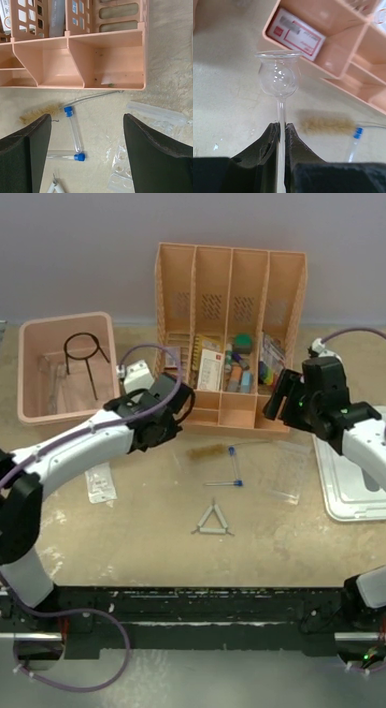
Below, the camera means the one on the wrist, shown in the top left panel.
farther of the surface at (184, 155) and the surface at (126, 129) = The surface at (126, 129).
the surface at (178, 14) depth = 23.6 cm.
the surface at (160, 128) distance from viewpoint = 25.8 cm.
